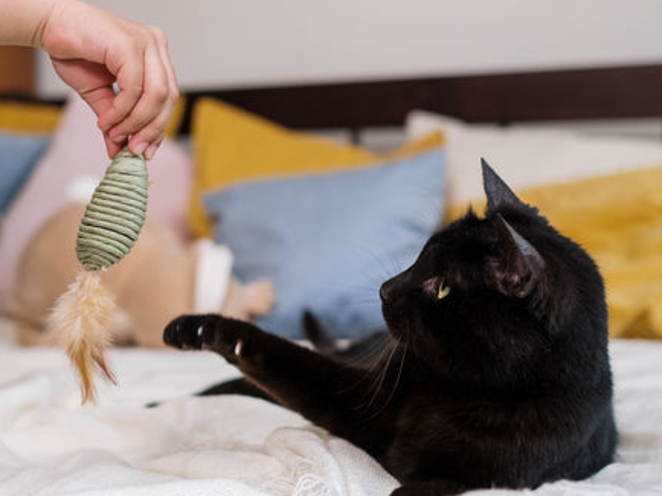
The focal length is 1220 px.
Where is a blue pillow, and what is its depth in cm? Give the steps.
Pixel: (330, 238)
Edge pixels: (235, 266), (443, 205)
Apparent span = sqrt((443 - 235)^2 + (266 - 205)^2) = 217 px
Real span: about 29.1 cm
Distance from the camera = focal length * real span / apparent span = 1220 * 29.1 / 217 = 163.6 cm
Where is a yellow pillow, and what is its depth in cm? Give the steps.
Pixel: (266, 151)
Edge pixels: (196, 154), (440, 142)
Apparent span = sqrt((440 - 196)^2 + (154 - 142)^2) = 244 px
Real span: about 38.1 cm
Distance from the camera = focal length * real span / apparent span = 1220 * 38.1 / 244 = 190.5 cm
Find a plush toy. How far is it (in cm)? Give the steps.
Pixel: (124, 286)
Edge pixels: (14, 289), (270, 286)
Apparent span = sqrt((270 - 14)^2 + (289 - 286)^2) = 256 px
Real span: about 33.4 cm
Distance from the camera = focal length * real span / apparent span = 1220 * 33.4 / 256 = 159.2 cm
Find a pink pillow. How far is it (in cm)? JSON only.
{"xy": [54, 196], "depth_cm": 188.9}
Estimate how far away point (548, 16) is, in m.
1.94
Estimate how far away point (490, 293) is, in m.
1.03
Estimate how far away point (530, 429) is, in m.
1.03
